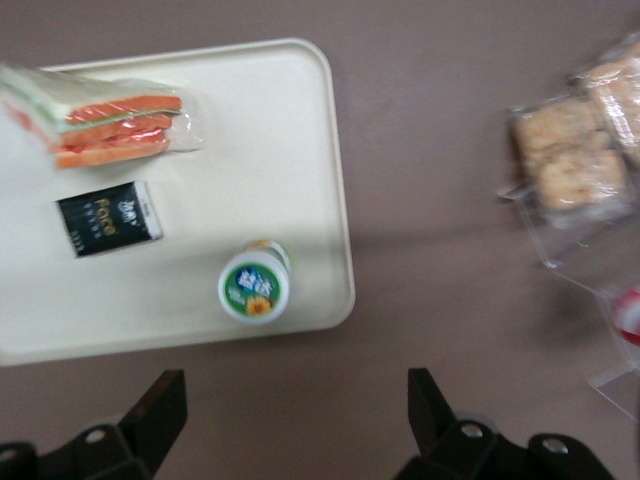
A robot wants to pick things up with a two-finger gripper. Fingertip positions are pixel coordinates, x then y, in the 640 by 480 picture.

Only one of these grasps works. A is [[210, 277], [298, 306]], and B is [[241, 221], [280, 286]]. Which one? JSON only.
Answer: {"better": "A", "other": "finger_hits_object"}

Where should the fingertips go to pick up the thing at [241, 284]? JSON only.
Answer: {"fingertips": [[217, 259], [299, 299]]}

